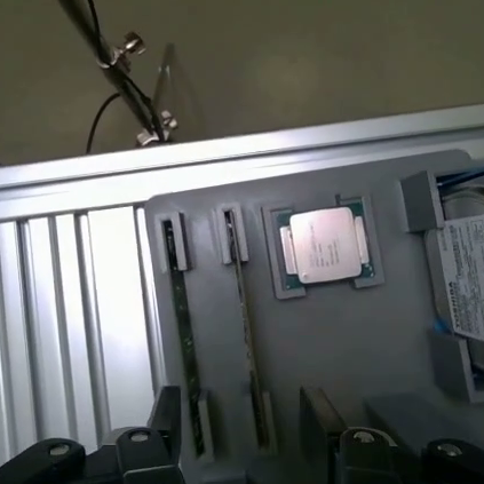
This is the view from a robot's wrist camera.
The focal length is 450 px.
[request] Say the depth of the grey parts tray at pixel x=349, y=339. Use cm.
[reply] 27.4 cm.
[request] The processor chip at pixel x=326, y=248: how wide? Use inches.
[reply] 1.5 in.
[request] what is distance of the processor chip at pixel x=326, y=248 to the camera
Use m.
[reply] 0.265 m.
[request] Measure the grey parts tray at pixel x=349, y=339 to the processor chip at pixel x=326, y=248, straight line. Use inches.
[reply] 2.3 in.
